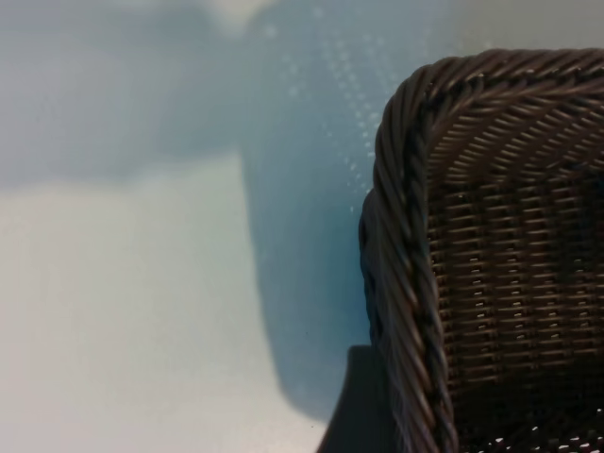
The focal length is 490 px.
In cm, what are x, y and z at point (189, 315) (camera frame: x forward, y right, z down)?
(21.5, -5.2, 4.5)

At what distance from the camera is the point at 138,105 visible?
8.28 inches

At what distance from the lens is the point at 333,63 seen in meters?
0.221

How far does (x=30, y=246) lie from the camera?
0.676ft

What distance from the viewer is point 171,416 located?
215 mm

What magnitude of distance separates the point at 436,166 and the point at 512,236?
0.167ft

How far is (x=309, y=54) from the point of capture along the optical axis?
220 millimetres

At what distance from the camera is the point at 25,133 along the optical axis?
0.205m

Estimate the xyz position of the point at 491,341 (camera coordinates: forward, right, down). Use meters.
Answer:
(0.220, 0.082, 0.057)

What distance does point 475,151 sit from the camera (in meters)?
0.205

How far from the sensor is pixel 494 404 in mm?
219

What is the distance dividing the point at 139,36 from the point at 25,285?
0.116m

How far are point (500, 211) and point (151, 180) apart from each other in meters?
0.156

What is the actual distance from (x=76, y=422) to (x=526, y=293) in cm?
20.4

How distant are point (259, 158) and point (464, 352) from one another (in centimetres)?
12.7

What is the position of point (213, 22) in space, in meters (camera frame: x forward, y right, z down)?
(0.214, -0.041, -0.084)

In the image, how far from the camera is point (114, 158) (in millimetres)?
210

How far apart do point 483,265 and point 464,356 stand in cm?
4.1
